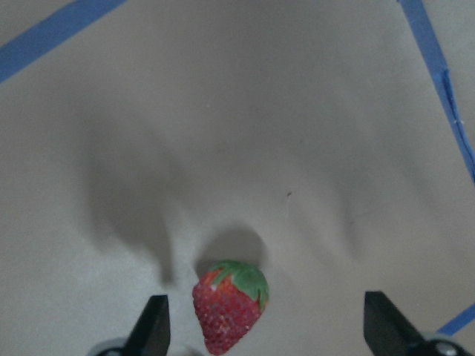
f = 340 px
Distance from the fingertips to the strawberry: 0.026 m.
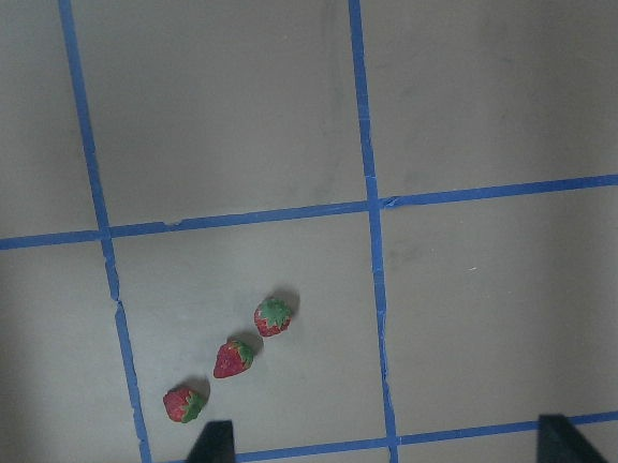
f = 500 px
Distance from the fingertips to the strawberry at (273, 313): 0.298 m.
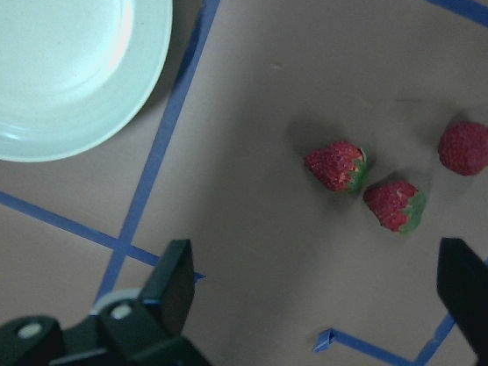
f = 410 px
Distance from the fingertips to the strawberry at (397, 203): 0.100 m.
